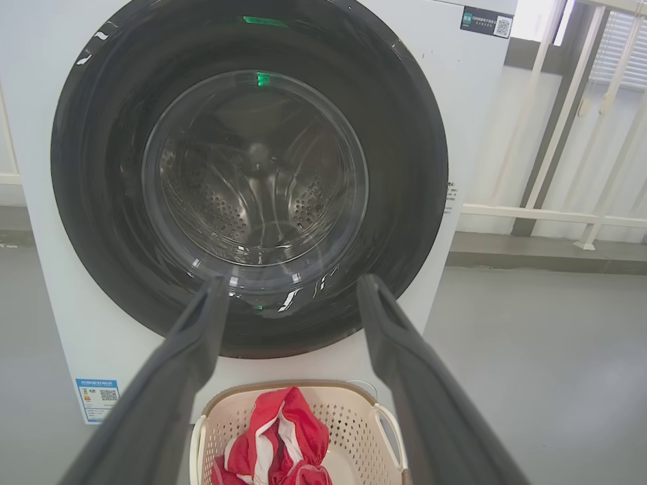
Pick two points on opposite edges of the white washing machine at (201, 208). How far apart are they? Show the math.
Real size ≈ 57.1 cm
Edge pixels: (29, 208), (458, 208)
Size in the image = 458 − 29 = 429 px
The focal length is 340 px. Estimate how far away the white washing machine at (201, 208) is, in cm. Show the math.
Distance from the camera = focal length × real size / size in the image = 340 × 57.1 / 429 = 45.3 cm
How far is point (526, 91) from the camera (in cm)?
128.7
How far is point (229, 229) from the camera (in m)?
0.50
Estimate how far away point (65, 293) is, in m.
0.47
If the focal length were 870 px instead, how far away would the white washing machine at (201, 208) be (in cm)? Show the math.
Distance from the camera = focal length × real size / size in the image = 870 × 57.1 / 429 = 115.8 cm
